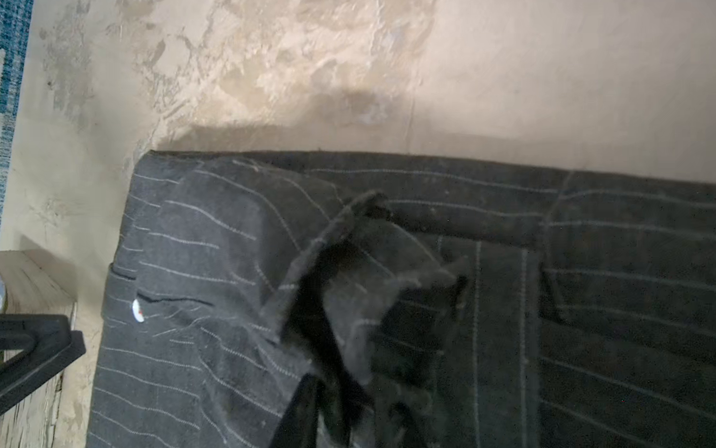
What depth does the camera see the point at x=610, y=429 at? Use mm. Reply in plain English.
Looking through the camera, the point at x=610, y=429 is about 91mm away.
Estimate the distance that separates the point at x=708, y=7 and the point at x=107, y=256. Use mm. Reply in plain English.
Going straight from the point at x=708, y=7 to the point at x=107, y=256 covers 333mm.
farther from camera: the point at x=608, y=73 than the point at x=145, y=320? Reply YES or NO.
NO
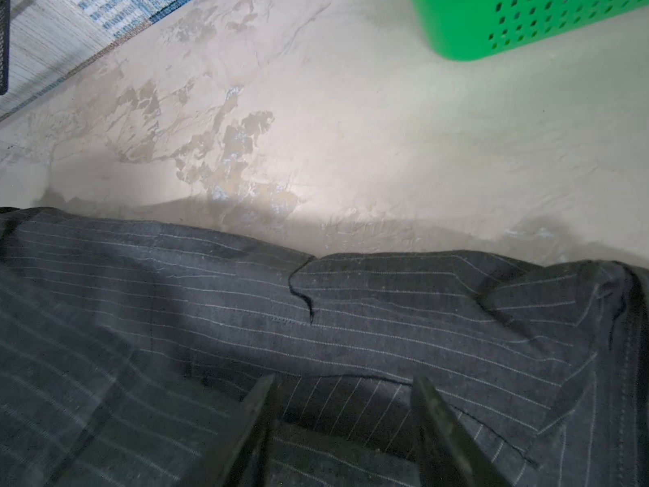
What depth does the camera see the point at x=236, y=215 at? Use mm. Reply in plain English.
Looking through the camera, the point at x=236, y=215 is about 266mm away.
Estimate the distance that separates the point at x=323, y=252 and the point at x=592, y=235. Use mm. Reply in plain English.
Going straight from the point at x=323, y=252 to the point at x=592, y=235 covers 176mm.
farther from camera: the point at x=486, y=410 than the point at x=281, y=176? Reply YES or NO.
NO
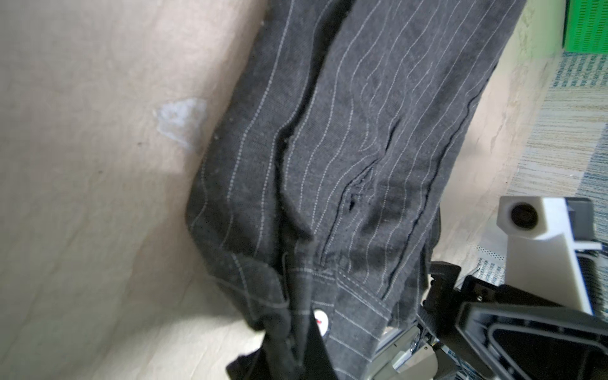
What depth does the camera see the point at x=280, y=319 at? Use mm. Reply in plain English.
Looking through the camera, the point at x=280, y=319 is about 74mm away.
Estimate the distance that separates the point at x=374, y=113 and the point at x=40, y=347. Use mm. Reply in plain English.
Going straight from the point at x=374, y=113 to the point at x=40, y=347 covers 152mm.
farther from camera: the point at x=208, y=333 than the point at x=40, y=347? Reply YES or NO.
YES
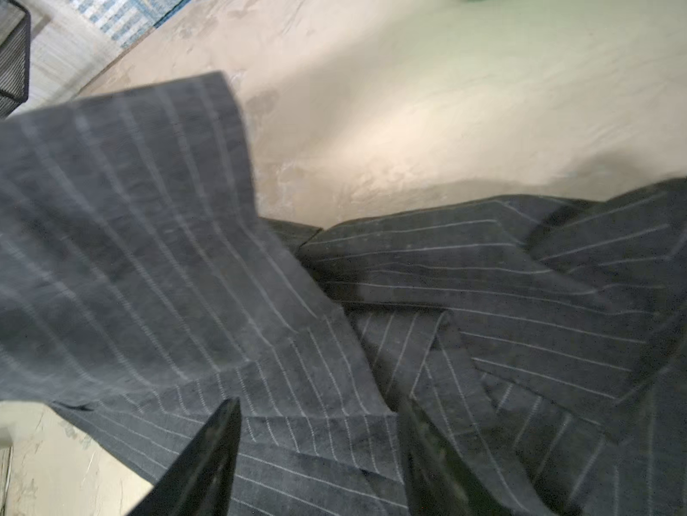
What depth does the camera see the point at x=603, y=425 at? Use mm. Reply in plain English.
Looking through the camera, the point at x=603, y=425 is about 133mm away.
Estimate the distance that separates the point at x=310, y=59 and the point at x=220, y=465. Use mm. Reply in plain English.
Going straight from the point at x=310, y=59 to the point at x=220, y=465 covers 276mm.
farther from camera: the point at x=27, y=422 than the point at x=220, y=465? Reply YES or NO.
YES
